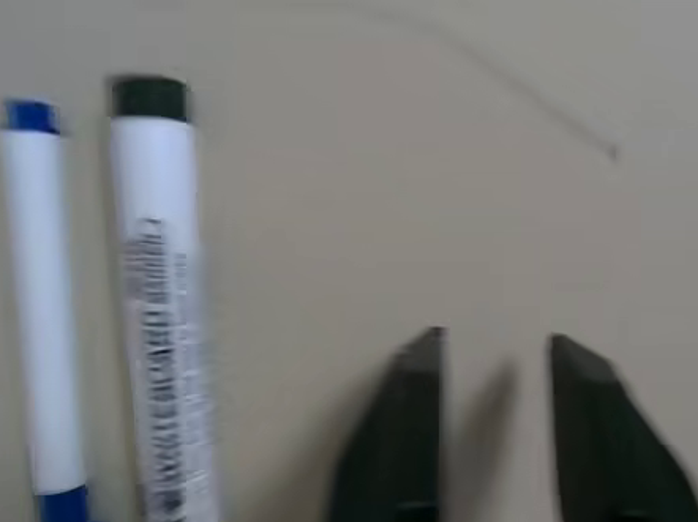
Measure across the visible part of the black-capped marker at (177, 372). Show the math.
Real size ~ 1.6 cm
Opposite edges: (130, 376), (211, 370)
Apparent size = sqrt((211 - 130)**2 + (376 - 370)**2) = 81 px
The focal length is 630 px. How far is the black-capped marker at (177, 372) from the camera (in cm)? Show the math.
Depth = focal length * real size / apparent size = 630 * 1.6 / 81 = 12.4 cm
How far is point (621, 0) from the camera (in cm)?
13.5
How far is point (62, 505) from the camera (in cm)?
12.6
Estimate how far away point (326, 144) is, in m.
0.13
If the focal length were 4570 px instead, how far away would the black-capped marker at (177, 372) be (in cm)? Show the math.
Depth = focal length * real size / apparent size = 4570 * 1.6 / 81 = 90.3 cm
